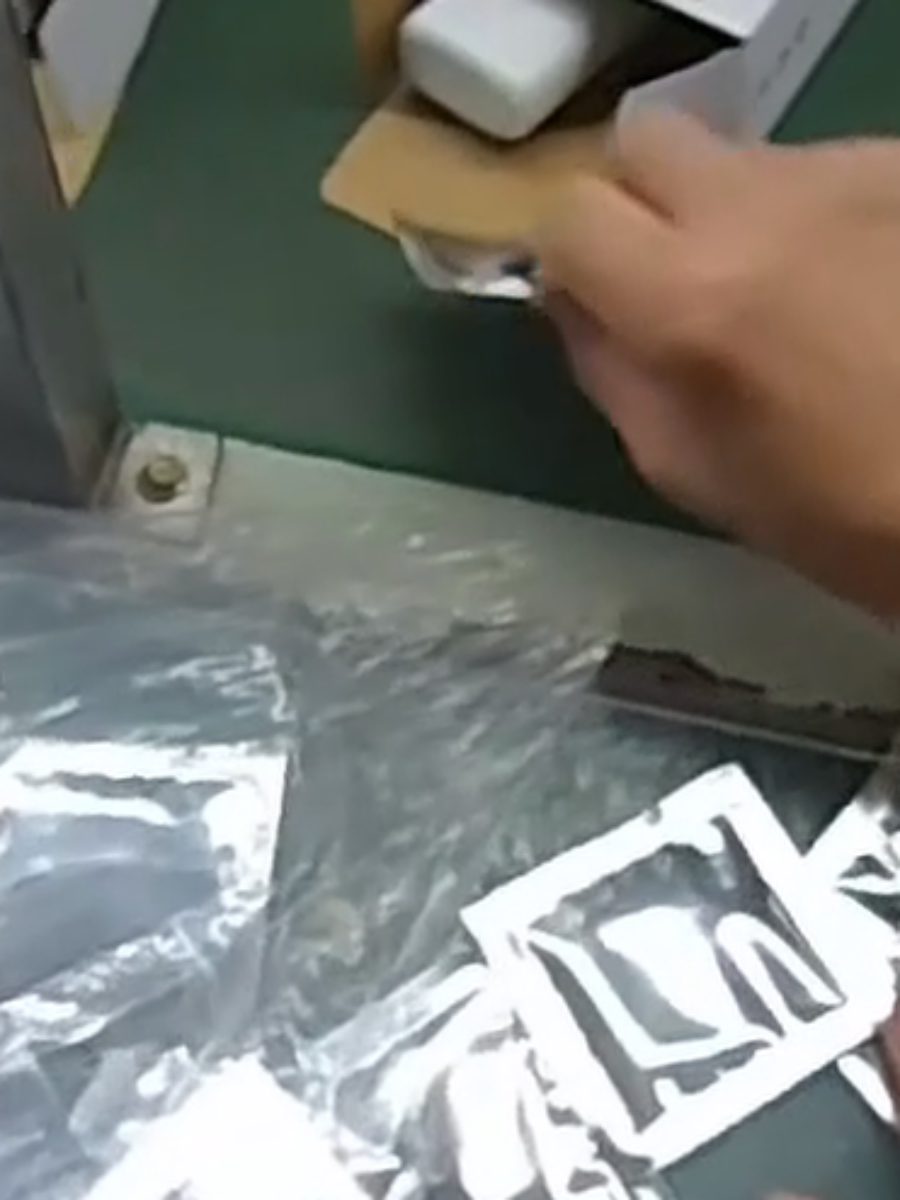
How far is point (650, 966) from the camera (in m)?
0.386
